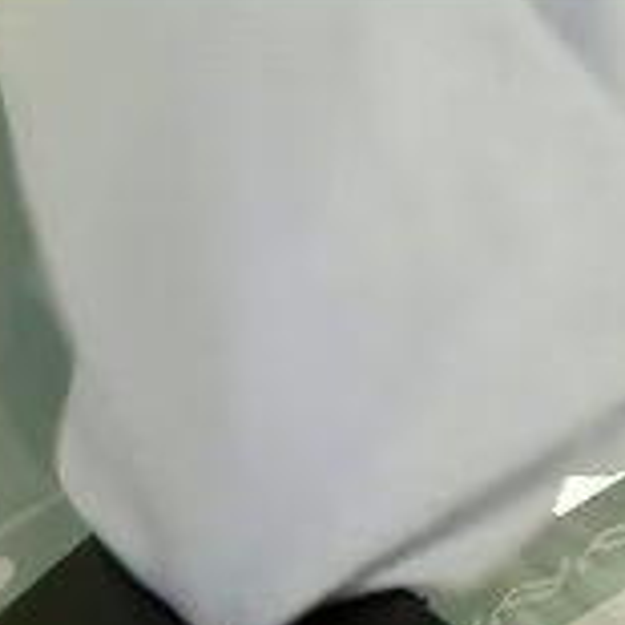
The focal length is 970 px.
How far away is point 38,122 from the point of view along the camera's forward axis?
25.6cm

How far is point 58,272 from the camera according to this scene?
0.873ft

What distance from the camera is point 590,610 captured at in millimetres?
342

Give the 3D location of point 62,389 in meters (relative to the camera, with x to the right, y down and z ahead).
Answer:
(-0.072, 0.022, 0.273)

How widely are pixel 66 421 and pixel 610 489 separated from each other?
0.611 feet

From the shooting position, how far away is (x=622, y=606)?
34.5cm

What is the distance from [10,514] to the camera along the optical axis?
275 mm

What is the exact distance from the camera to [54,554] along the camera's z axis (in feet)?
0.923

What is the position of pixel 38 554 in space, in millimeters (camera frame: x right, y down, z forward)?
(-81, 72, 280)

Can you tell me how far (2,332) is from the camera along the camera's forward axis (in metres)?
0.265

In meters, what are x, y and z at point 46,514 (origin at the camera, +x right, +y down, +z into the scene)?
(-0.078, 0.059, 0.279)

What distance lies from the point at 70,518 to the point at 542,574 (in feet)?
0.530

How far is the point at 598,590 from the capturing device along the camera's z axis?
0.342m

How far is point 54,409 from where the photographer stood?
10.76 inches
